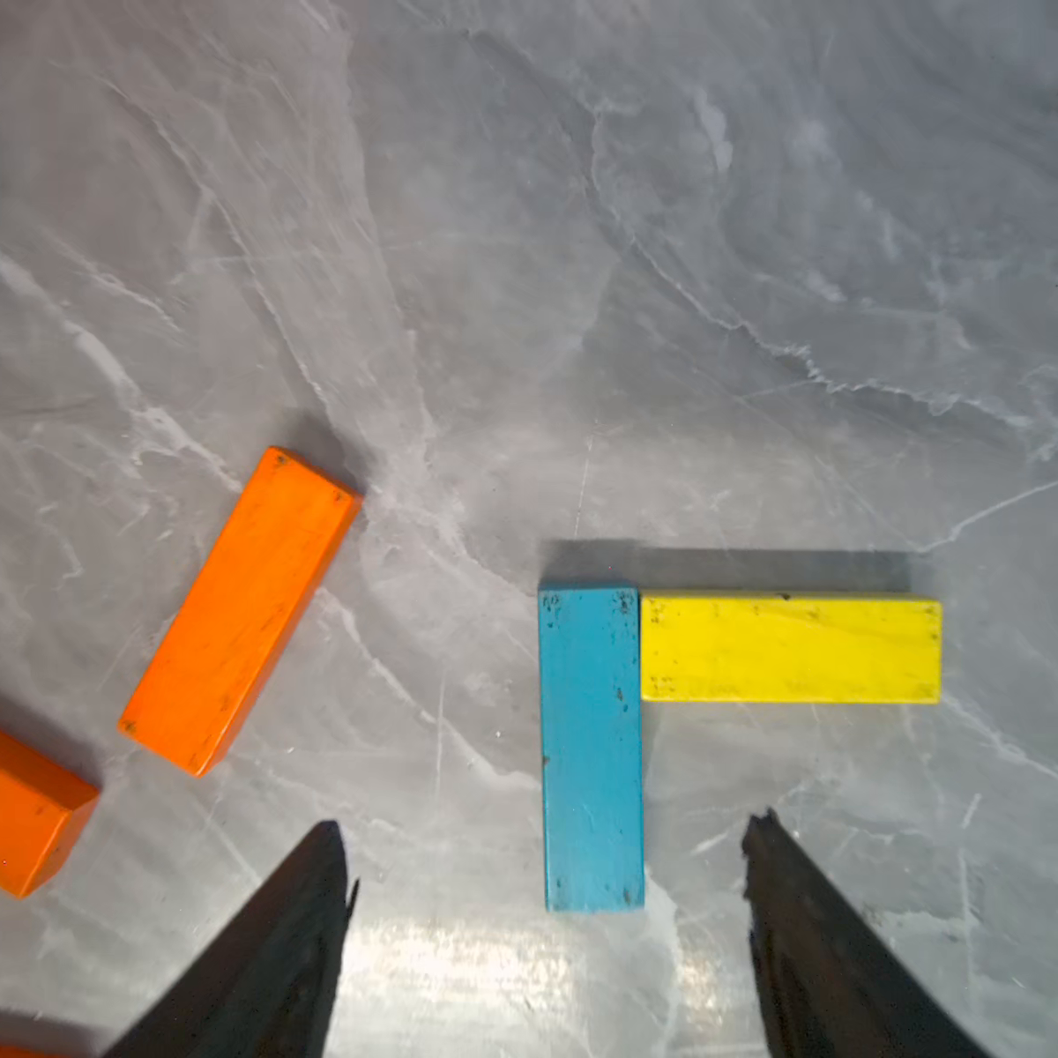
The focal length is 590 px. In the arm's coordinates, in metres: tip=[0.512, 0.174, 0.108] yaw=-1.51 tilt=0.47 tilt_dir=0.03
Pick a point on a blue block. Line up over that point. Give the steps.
Blue block: at (586, 619)
Going straight down, the gripper lands at: (546, 704)
Error right in the image ≈ 0.011 m
Error up in the image ≈ 0.023 m
Image right, in the arm's axes = (cos(yaw), sin(yaw)) = (cos(-1.51), sin(-1.51)) = (0.061, -0.998)
Image up, in the arm's axes = (-sin(yaw), cos(yaw)) = (0.998, 0.061)
Move = error right * image right + error up * image up = 0.011 * (0.061, -0.998) + 0.023 * (0.998, 0.061) = (0.024, -0.010) m
Target = tip + move = (0.512, 0.174) + (0.024, -0.010) = (0.536, 0.164) m
Distance to move = sqrt(0.024^2 + (-0.010)^2) = 0.026 m
Lined up before the move (within 0.02 m)? 0.026 >= 0.02, so no
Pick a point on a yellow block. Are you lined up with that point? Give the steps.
Yellow block: at (727, 648)
Going straight down, the gripper lands at: (546, 704)
Error right in the image ≈ 0.054 m
Error up in the image ≈ 0.016 m
Image right, in the arm's axes = (cos(yaw), sin(yaw)) = (cos(-1.51), sin(-1.51)) = (0.061, -0.998)
Image up, in the arm's axes = (-sin(yaw), cos(yaw)) = (0.998, 0.061)
Move = error right * image right + error up * image up = 0.054 * (0.061, -0.998) + 0.016 * (0.998, 0.061) = (0.019, -0.053) m
Target = tip + move = (0.512, 0.174) + (0.019, -0.053) = (0.531, 0.121) m
Distance to move = sqrt(0.019^2 + (-0.053)^2) = 0.056 m
Lined up (within 0.02 m)? 0.056 >= 0.02, so no
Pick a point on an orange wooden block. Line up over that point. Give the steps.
Orange wooden block: at (275, 548)
Going straight down, the gripper lands at: (546, 704)
Error right in the image ≈ -0.080 m
Error up in the image ≈ 0.042 m
Image right, in the arm's axes = (cos(yaw), sin(yaw)) = (cos(-1.51), sin(-1.51)) = (0.061, -0.998)
Image up, in the arm's axes = (-sin(yaw), cos(yaw)) = (0.998, 0.061)
Move = error right * image right + error up * image up = -0.080 * (0.061, -0.998) + 0.042 * (0.998, 0.061) = (0.037, 0.082) m
Target = tip + move = (0.512, 0.174) + (0.037, 0.082) = (0.549, 0.256) m
Distance to move = sqrt(0.037^2 + 0.082^2) = 0.090 m
Lined up before the move (within 0.02 m)? 0.090 >= 0.02, so no
